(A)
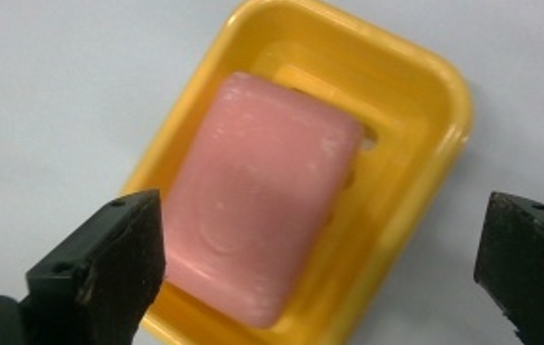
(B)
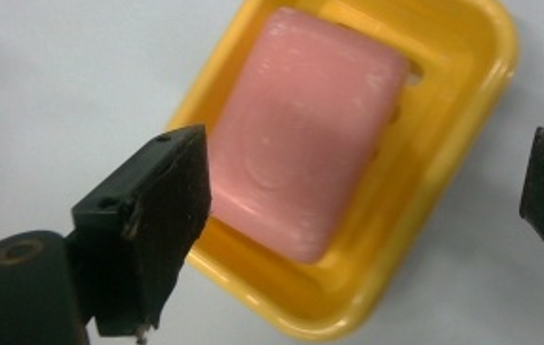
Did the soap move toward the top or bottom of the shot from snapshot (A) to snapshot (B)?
top
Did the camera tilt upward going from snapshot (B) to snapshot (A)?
yes
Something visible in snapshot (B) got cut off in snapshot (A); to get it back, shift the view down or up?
down
